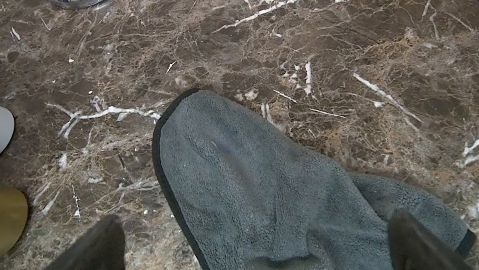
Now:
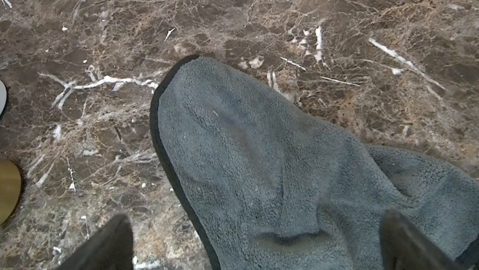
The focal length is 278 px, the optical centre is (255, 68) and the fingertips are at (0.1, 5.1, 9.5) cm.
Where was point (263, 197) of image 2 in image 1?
[258, 223]
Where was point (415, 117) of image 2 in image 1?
[395, 147]
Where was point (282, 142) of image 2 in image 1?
[275, 171]
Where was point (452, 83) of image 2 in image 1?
[427, 115]
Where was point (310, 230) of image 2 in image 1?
[300, 254]
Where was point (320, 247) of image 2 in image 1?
out of view
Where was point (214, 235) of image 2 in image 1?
[212, 260]
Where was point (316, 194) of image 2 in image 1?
[306, 220]
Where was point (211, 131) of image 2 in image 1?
[210, 160]
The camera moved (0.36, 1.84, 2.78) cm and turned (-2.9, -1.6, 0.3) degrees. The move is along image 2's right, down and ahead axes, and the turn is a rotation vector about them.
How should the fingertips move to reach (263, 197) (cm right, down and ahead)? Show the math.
Same point in image 1: (258, 223)
Lens distortion: small
Without the rotation = (258, 223) rotated by (2.9, 1.6, -0.3) degrees = (266, 205)
Shift in y = 205 - 197 = 8 px, too small to triangulate
Depth by eye: about 23.2 cm
Right of the camera: about 0.7 cm
Down from the camera: about 10.0 cm
From the fingertips = (right, down, depth) - fingertips = (0.7, 10.0, 23.2) - (0.1, 5.1, 9.5) = (0.6, 4.9, 13.7) cm
Between the fingers? no
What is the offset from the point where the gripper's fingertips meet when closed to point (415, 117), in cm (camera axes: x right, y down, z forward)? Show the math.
Same point in image 1: (395, 147)
Lens distortion: small, but non-square pixels can throw off triangulation
Depth by eye: about 26.5 cm
Right of the camera: about 15.4 cm
Down from the camera: about 4.4 cm
From the fingertips = (right, down, depth) - fingertips = (15.4, 4.4, 26.5) - (0.1, 5.1, 9.5) = (15.3, -0.7, 17.0) cm
Between the fingers? no
